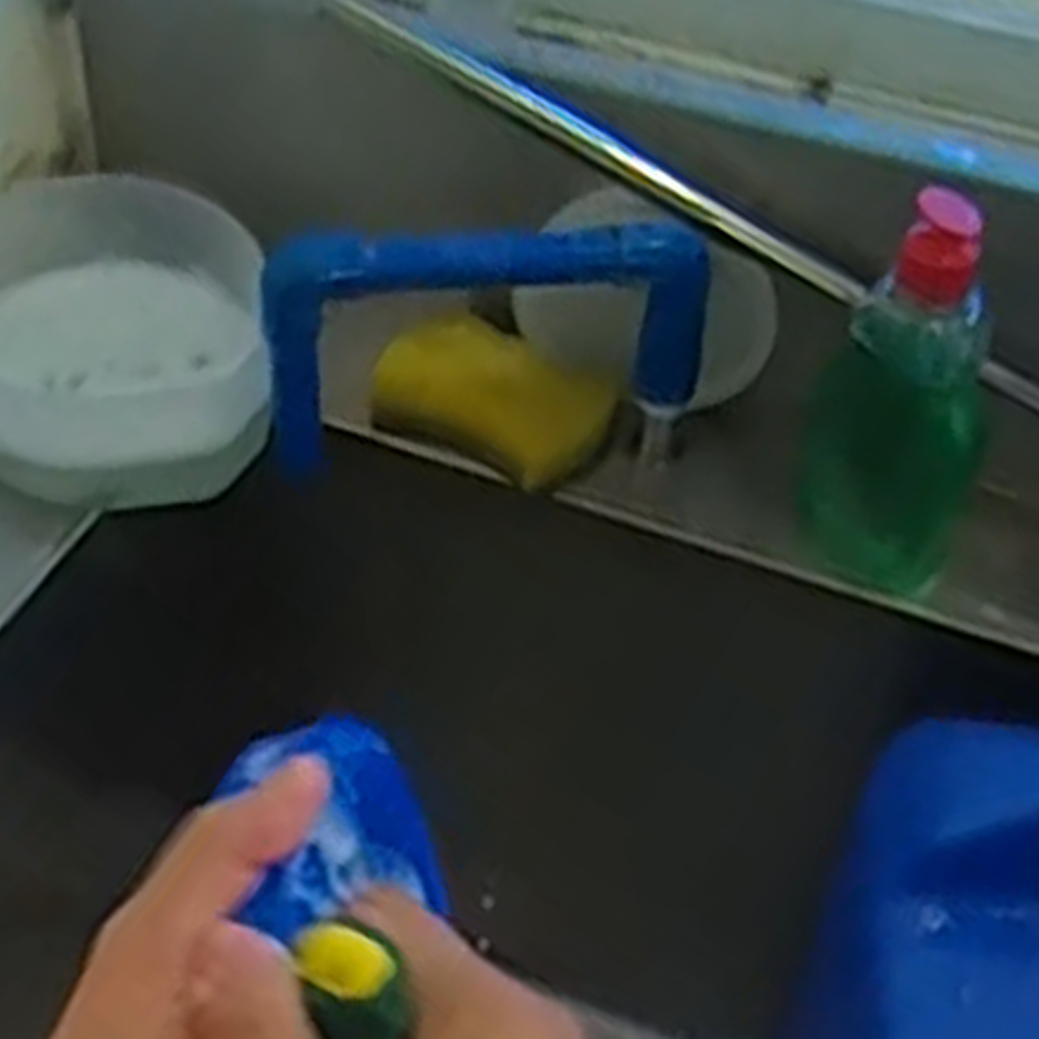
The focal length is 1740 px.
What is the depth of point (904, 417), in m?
0.664
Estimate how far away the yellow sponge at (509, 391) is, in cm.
77.2
